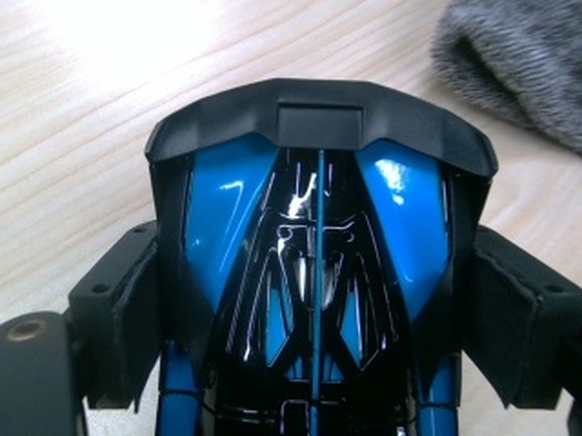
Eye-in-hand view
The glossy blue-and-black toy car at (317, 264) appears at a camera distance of 7.8 cm.
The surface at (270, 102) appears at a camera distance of 7.4 cm.
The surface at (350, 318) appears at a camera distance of 7.8 cm.
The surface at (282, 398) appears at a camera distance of 7.8 cm.
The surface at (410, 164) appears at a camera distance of 7.6 cm.
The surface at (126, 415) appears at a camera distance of 10.2 cm.
